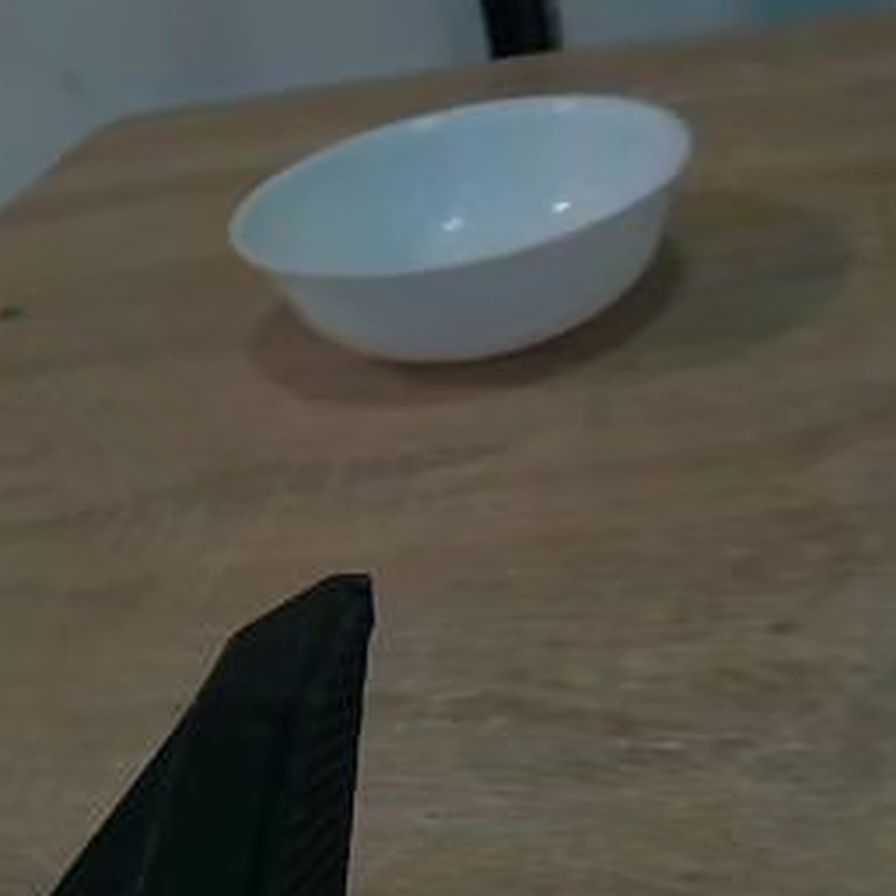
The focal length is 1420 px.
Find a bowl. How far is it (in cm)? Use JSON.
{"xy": [456, 225], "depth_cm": 50.6}
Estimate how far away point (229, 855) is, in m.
0.075
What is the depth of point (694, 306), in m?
0.443
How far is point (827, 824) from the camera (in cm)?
23.9
